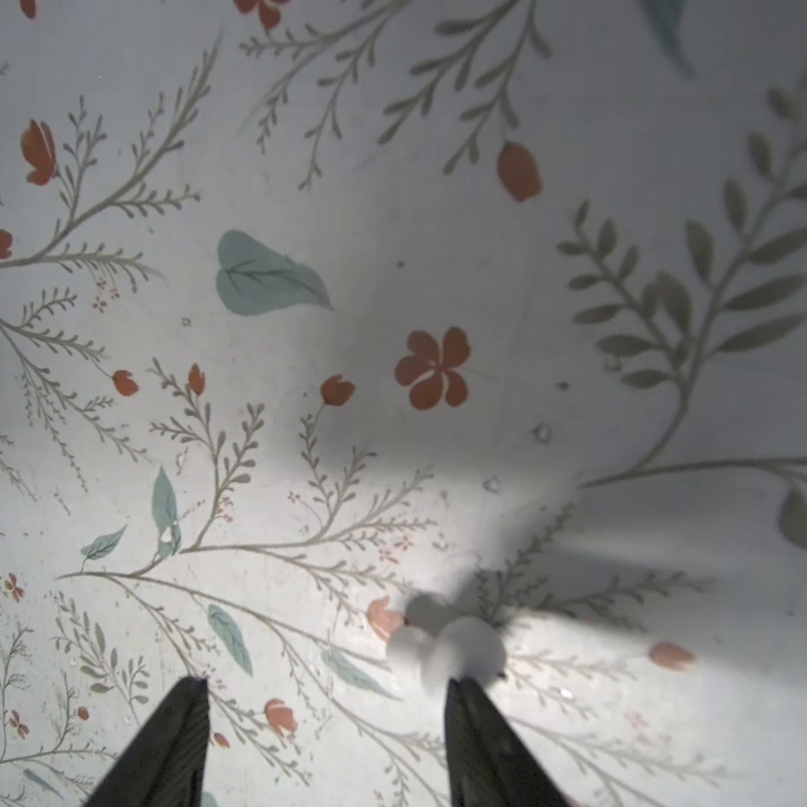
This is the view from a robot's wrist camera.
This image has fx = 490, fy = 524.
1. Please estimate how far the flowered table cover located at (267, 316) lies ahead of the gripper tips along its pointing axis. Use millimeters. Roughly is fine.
54 millimetres.
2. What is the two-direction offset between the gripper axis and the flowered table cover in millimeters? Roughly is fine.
Left 16 millimetres and up 58 millimetres.
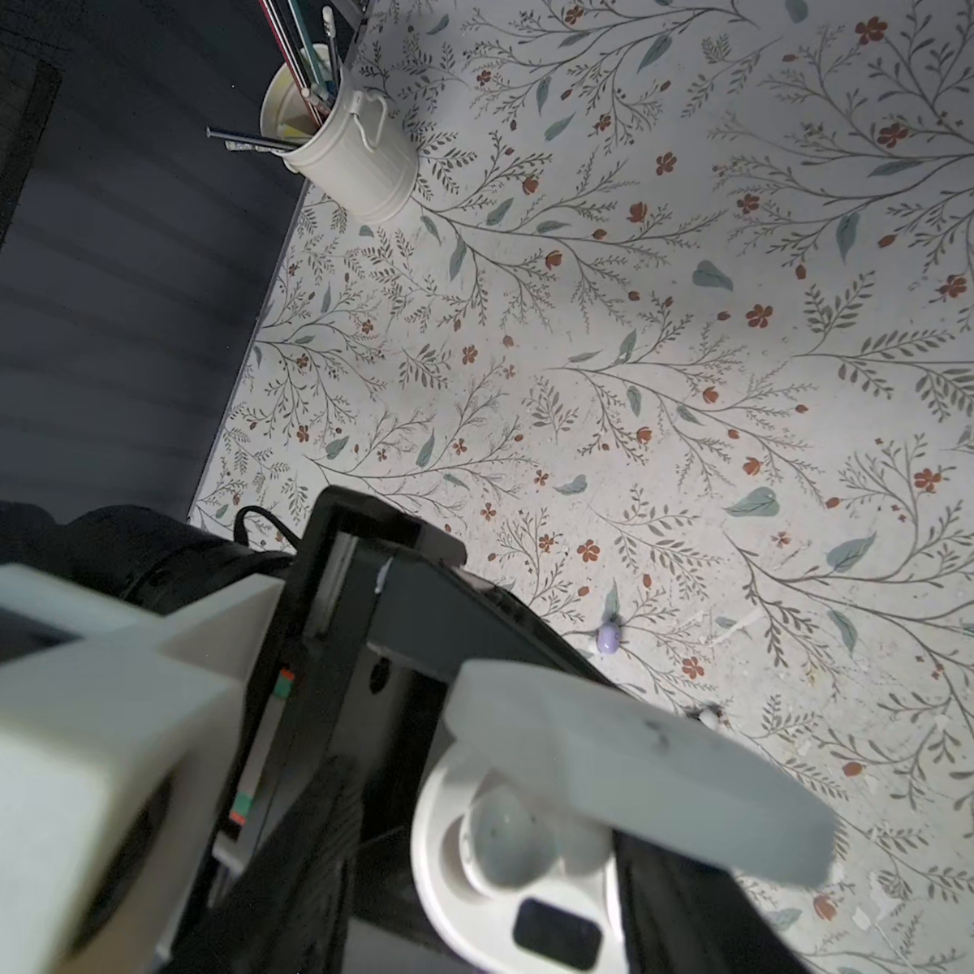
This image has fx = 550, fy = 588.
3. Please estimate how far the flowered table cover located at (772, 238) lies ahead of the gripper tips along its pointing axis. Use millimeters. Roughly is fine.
361 millimetres.
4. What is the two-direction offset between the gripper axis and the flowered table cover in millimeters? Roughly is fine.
Right 198 millimetres and up 57 millimetres.
